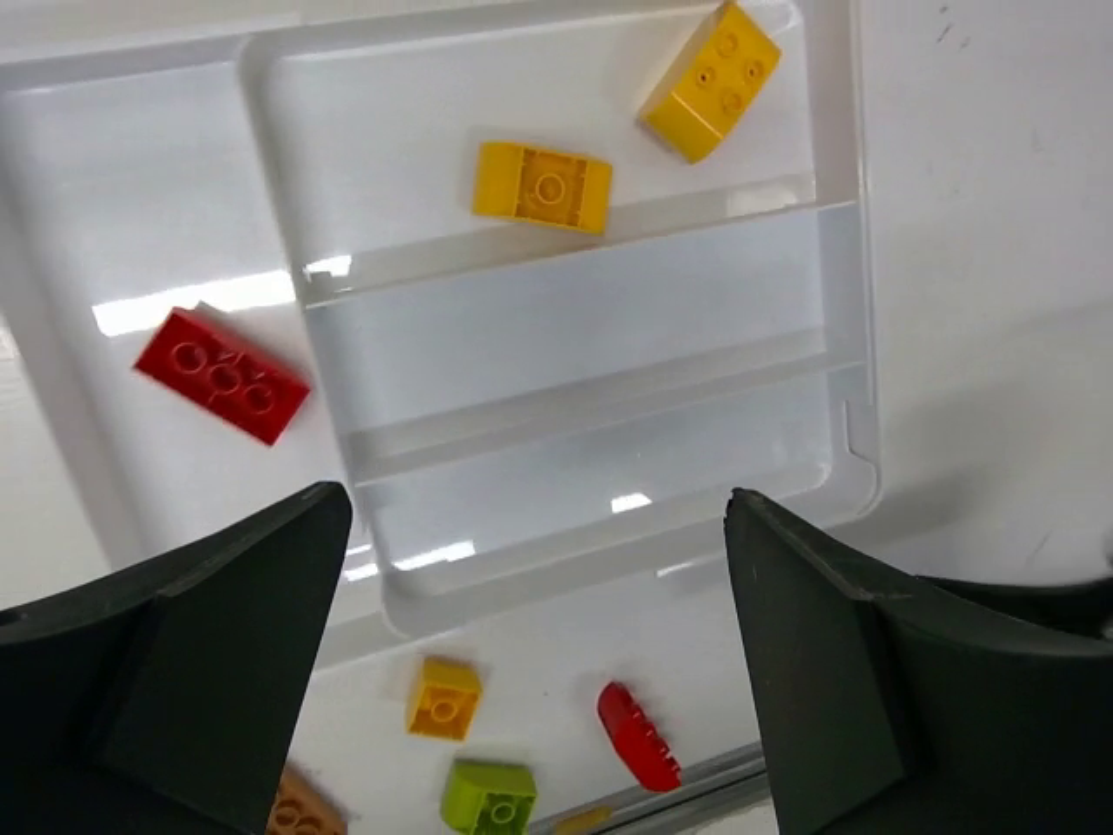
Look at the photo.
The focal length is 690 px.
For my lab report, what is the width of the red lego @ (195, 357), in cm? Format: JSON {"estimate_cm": 3.4}
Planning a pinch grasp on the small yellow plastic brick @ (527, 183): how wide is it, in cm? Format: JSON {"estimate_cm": 3.1}
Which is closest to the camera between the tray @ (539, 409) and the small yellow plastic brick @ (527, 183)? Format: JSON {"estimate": "small yellow plastic brick"}
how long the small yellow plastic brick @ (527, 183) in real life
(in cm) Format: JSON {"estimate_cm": 5.9}
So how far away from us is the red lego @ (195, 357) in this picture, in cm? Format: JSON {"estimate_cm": 28.6}
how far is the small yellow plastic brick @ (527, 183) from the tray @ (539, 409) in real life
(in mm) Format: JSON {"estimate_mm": 109}
